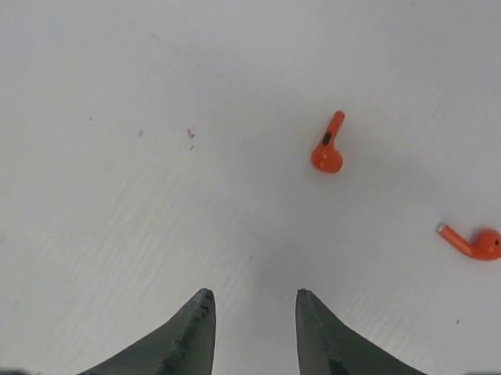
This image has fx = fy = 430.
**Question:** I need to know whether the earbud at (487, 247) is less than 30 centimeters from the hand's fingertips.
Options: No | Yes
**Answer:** Yes

